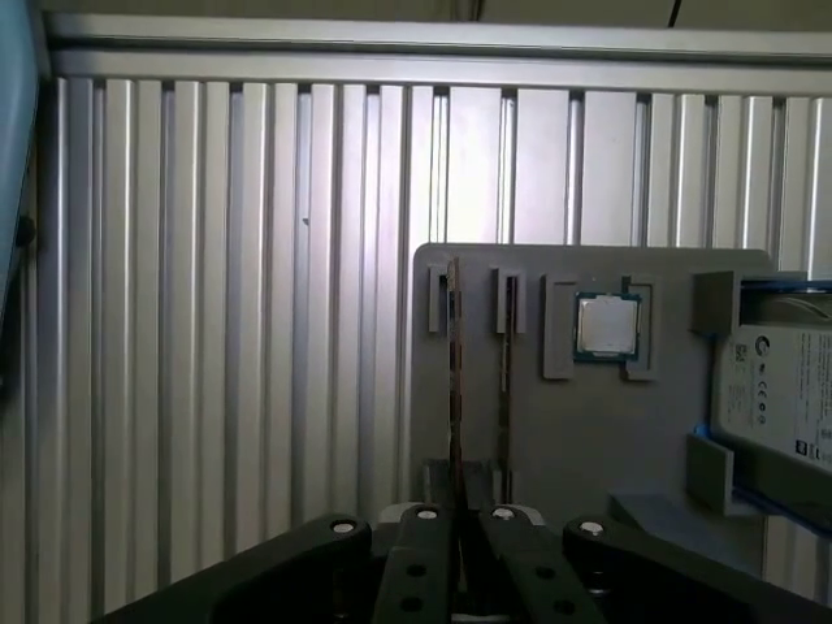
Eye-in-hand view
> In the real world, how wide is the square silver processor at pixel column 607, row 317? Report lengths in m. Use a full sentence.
The span of the square silver processor at pixel column 607, row 317 from edge to edge is 0.033 m.
